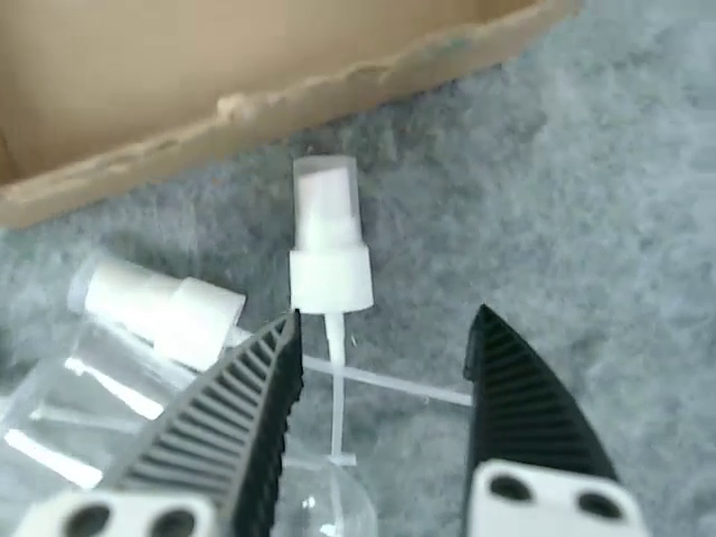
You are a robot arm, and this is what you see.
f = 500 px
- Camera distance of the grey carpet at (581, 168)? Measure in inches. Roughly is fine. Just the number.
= 6
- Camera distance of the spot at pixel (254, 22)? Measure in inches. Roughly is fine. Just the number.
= 6
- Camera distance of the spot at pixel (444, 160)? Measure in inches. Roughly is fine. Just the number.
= 6
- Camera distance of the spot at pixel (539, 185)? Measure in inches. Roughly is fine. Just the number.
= 6
